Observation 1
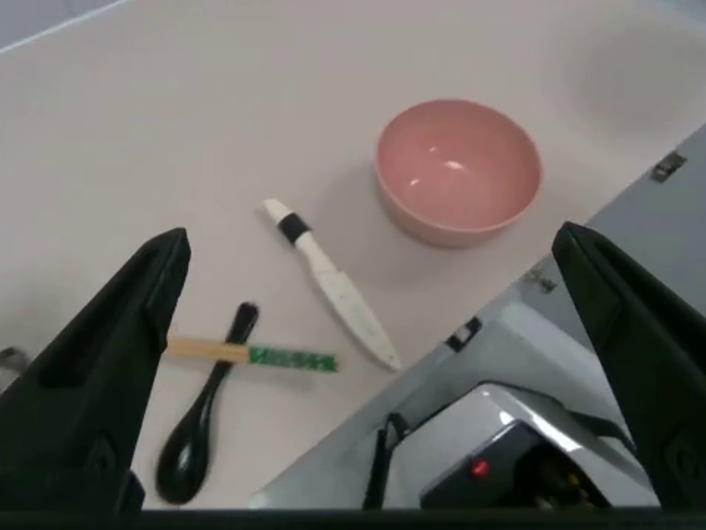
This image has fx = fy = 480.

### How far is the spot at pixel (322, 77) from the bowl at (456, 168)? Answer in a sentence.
The vector from the spot at pixel (322, 77) to the bowl at (456, 168) has a length of 20.8 centimeters.

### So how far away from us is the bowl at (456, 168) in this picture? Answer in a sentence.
Looking through the camera, the bowl at (456, 168) is about 50.2 centimeters away.

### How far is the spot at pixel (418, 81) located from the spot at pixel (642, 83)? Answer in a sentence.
The segment joining the spot at pixel (418, 81) and the spot at pixel (642, 83) has a length of 27.1 centimeters.

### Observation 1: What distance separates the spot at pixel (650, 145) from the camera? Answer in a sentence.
Measured from the camera, the spot at pixel (650, 145) is 54.5 centimeters away.

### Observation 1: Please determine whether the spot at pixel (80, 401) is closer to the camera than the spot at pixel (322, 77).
yes

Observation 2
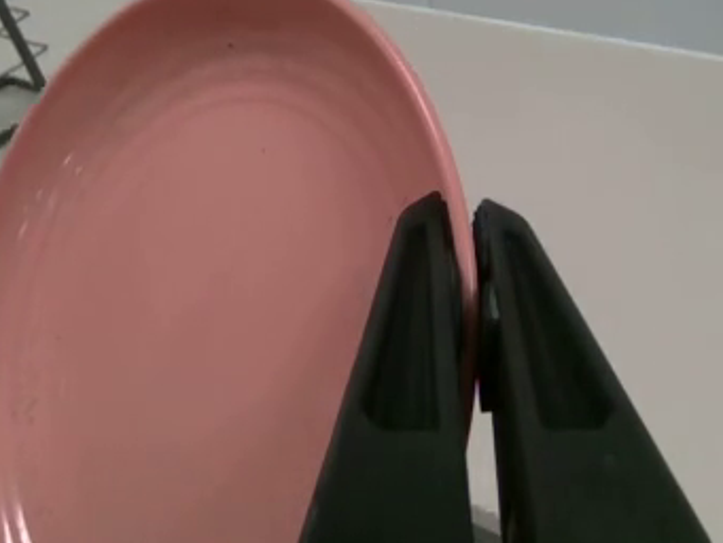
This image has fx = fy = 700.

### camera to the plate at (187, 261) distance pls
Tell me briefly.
The depth of the plate at (187, 261) is 17.0 centimeters.

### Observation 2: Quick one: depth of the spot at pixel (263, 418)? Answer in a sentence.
The distance between the lens and the spot at pixel (263, 418) is 15.3 centimeters.

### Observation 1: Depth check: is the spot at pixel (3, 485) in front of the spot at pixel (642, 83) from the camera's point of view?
yes

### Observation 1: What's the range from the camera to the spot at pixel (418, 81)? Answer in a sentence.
The camera is separated from the spot at pixel (418, 81) by 58.2 centimeters.

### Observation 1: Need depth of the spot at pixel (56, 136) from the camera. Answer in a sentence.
The spot at pixel (56, 136) lies at roughly 52.9 centimeters from the camera.

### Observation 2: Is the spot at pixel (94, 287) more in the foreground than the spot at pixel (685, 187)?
yes

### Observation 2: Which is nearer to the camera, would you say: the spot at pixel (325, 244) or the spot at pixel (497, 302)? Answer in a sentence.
From the camera's viewpoint, the closer of the spot at pixel (325, 244) and the spot at pixel (497, 302) is the spot at pixel (497, 302).

